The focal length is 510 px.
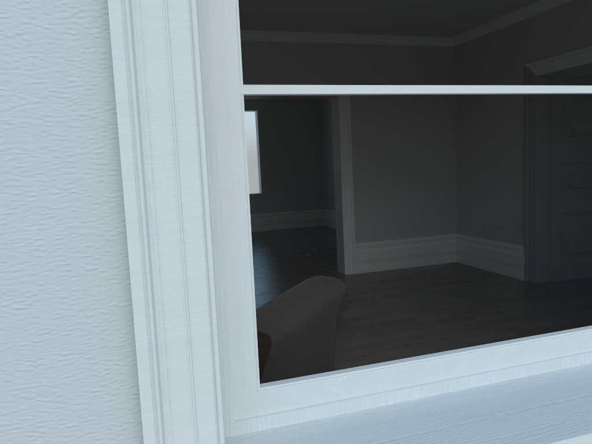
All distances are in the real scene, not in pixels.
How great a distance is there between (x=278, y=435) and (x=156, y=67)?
73cm

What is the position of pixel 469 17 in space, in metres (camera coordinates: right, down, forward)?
(1.78, -2.07, 5.27)

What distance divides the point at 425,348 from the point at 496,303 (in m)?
1.35

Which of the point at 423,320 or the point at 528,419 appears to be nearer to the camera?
the point at 528,419

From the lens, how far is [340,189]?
5960 mm

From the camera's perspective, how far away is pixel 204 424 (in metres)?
0.86

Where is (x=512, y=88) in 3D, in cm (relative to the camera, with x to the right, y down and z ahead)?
(49, -30, 117)

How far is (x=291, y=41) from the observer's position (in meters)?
5.60

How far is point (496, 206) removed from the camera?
5.73 m

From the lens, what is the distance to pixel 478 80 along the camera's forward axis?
19.2 ft

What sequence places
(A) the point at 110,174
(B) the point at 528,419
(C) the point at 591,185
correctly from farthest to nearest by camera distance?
(C) the point at 591,185
(B) the point at 528,419
(A) the point at 110,174

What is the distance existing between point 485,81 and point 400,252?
7.14 feet

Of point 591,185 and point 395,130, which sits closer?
point 591,185

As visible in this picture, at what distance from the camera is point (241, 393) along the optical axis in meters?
1.03

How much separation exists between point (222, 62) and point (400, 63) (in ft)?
17.9

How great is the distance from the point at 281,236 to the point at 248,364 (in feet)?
27.8

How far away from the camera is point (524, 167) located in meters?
5.21

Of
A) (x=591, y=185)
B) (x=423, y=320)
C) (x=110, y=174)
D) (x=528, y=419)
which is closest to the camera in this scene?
(x=110, y=174)

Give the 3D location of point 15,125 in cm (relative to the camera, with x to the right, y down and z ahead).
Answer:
(-41, -14, 75)

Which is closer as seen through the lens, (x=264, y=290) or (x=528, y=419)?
(x=528, y=419)

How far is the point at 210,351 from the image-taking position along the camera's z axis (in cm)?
85

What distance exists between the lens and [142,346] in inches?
31.2

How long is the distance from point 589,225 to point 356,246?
2445 mm
